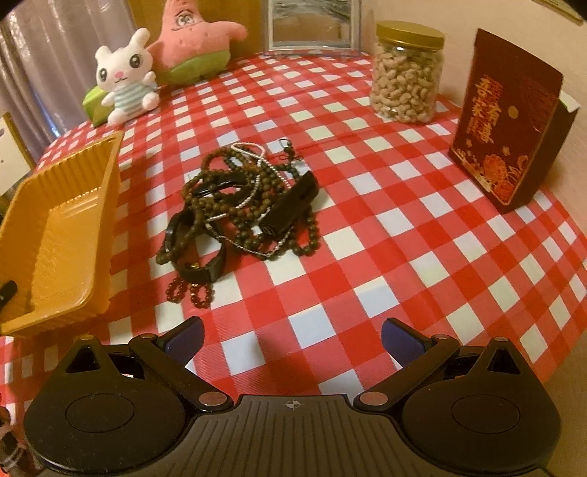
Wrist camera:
Work out whether the dark red box @ (510,124) or the white bunny plush @ (124,80) is the more distant one.
The white bunny plush
Find the depth of the pink star plush @ (194,33). A rough figure will do.
16 inches
Report the depth difference of the spot at pixel (61,239) with respect to the spot at pixel (427,276). A rough figure will do.
3 inches
I need to know which of the spot at pixel (286,370) and the spot at pixel (229,126) is farther from the camera.
The spot at pixel (229,126)
Give me the depth of the spot at pixel (431,197). A rough figure will do.
10 inches
Verify: the spot at pixel (329,444) has smaller depth from the camera than the spot at pixel (402,337).
Yes
Determine the distance from the white bunny plush @ (124,80) to the dark red box @ (510,124). A rough figure will do.
24 inches
